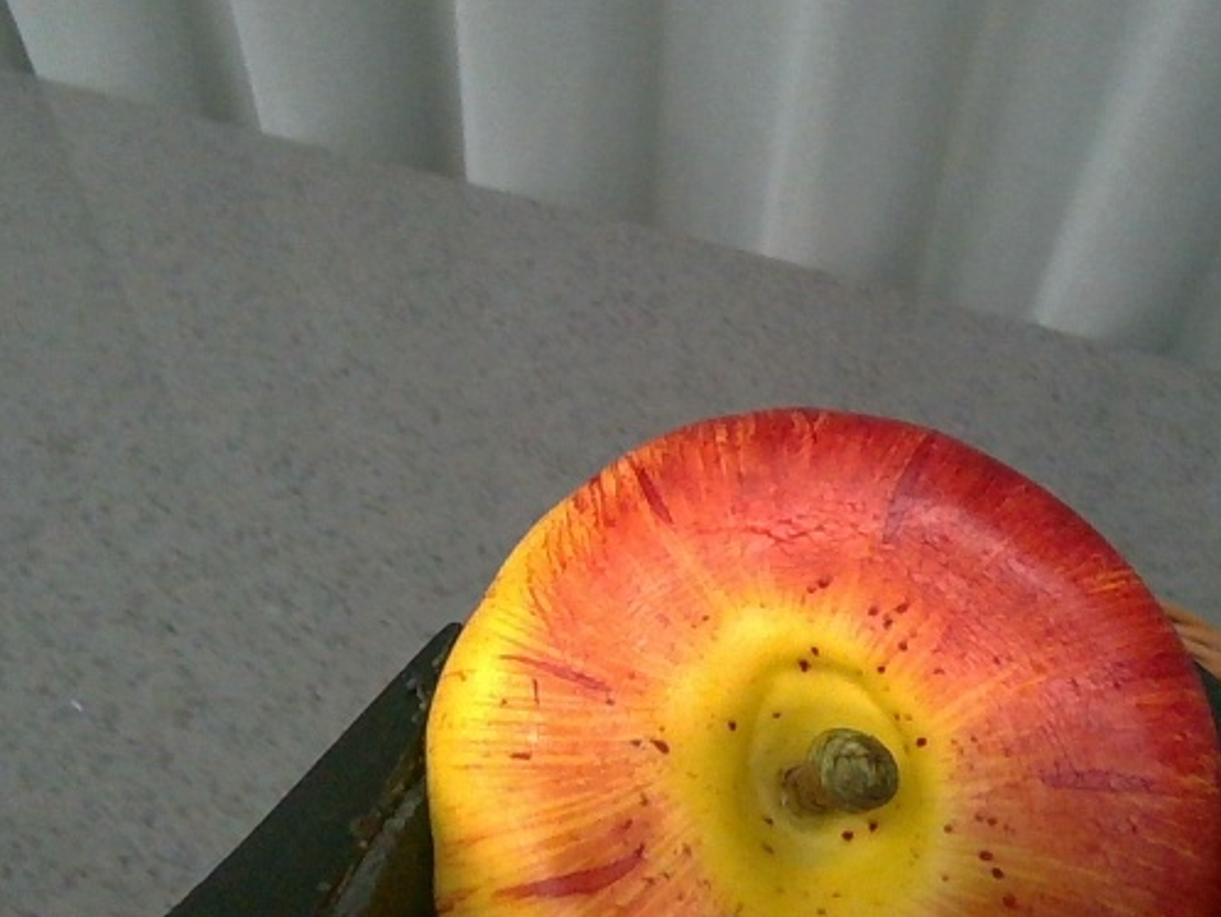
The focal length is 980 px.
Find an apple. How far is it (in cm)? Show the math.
Position in the image: (812, 717)
Endpoints: (432, 707), (1207, 707)
Size in pixels = 1207 - 432 = 775 px
Actual size ≈ 5.7 cm
Distance from the camera = focal length * actual size / size in pixels = 980 * 5.7 / 775 = 7.2 cm
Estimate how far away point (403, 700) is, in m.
0.08
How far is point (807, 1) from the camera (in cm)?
40.3
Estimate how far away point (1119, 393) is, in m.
0.43
